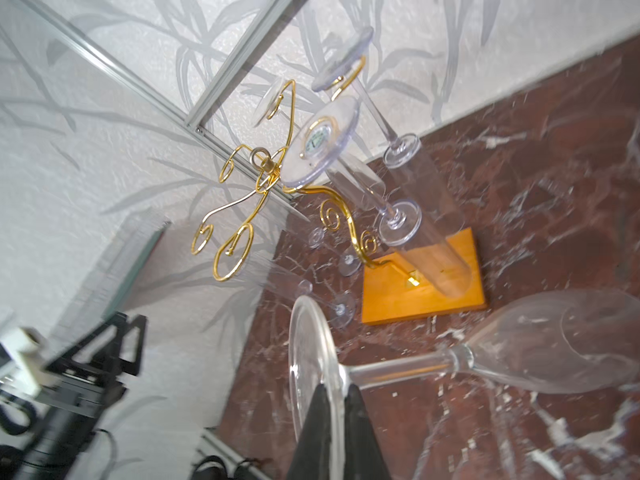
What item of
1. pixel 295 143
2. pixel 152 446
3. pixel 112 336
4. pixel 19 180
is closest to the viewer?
pixel 295 143

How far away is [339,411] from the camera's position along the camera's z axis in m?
0.08

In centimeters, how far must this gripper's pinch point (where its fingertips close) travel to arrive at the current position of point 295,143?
17.2

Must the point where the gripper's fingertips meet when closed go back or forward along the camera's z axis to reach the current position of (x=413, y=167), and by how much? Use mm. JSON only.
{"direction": "forward", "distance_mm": 205}

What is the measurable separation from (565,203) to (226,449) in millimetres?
815

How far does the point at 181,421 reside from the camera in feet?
2.39

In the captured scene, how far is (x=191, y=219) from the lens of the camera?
32.69 inches

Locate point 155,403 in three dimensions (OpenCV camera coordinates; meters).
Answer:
(-0.412, 0.387, 0.700)

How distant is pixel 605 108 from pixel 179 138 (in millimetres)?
969

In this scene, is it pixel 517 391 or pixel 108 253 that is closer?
pixel 517 391

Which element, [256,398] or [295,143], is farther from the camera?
[256,398]

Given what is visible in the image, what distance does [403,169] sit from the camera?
0.995 feet

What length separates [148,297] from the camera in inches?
28.63

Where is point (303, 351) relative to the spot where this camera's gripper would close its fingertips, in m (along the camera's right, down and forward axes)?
(-0.011, 0.000, 0.040)

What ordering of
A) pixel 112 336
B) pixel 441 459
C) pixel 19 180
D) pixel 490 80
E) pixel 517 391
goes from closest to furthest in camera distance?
pixel 517 391, pixel 441 459, pixel 112 336, pixel 490 80, pixel 19 180

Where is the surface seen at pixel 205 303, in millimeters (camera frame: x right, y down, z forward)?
(-336, 175, 819)

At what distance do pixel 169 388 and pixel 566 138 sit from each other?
38.57 inches

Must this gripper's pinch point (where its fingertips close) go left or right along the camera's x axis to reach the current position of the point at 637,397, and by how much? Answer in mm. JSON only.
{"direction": "right", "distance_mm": 302}

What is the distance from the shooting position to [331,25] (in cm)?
53.8

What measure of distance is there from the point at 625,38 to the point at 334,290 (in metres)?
0.64

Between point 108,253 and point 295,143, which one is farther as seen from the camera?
point 108,253

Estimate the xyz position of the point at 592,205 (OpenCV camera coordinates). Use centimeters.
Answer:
(35.6, -4.2, 33.4)

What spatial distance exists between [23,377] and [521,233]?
0.66 m

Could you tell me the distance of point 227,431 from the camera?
682 mm

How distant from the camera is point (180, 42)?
2.142ft

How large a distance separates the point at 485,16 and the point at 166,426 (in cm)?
108.6

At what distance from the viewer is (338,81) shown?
246 mm
